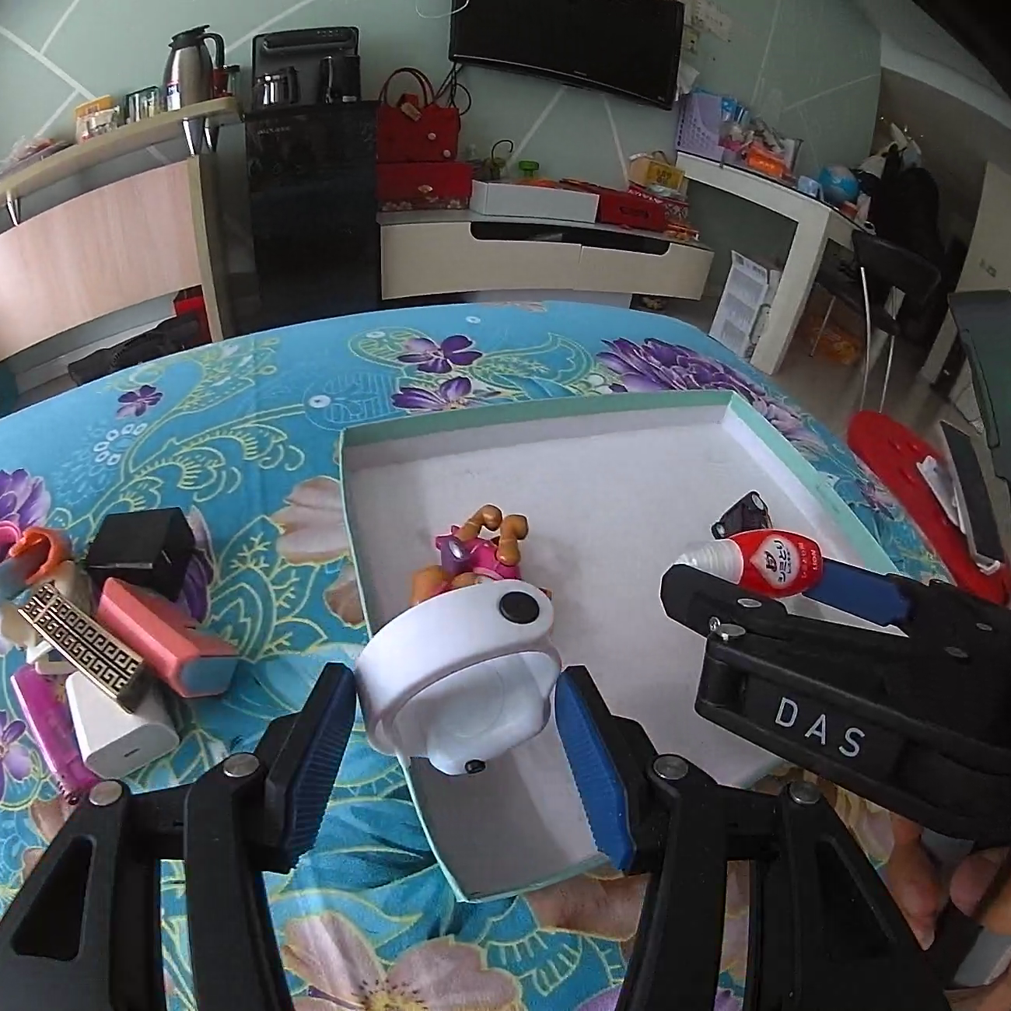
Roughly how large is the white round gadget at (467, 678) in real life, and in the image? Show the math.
Physical size ≈ 5.1 cm
Edges: (360, 699), (560, 661)
Size in pixels = √((560 − 360)² + (699 − 661)²) = 204 px
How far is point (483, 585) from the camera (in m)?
0.113
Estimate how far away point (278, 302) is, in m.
1.079
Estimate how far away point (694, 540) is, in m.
0.242
